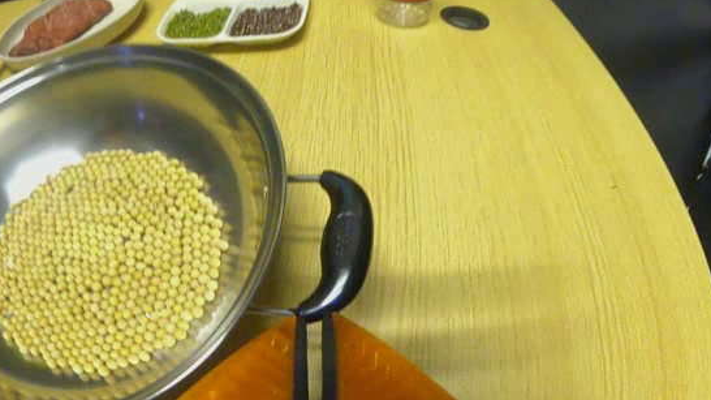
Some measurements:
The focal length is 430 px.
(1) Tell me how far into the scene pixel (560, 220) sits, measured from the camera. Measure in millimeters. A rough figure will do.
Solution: 250 millimeters
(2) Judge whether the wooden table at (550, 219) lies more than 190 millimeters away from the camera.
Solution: Yes
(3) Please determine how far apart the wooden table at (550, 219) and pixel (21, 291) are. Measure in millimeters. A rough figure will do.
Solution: 333 millimeters
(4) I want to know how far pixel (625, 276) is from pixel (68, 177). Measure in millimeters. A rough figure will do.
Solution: 379 millimeters
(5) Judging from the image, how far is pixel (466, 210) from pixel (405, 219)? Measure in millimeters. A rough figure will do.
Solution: 40 millimeters
